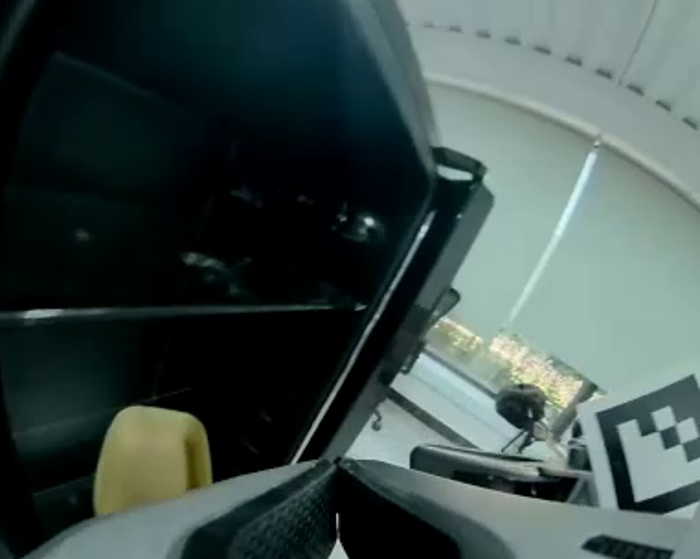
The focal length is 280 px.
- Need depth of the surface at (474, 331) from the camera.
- approx. 2.1 meters
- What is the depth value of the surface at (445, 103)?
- approx. 2.3 meters
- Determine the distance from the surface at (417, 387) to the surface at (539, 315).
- approx. 1.1 meters
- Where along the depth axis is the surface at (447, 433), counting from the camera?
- approx. 1.8 meters
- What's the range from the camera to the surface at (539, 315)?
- approx. 1.9 meters
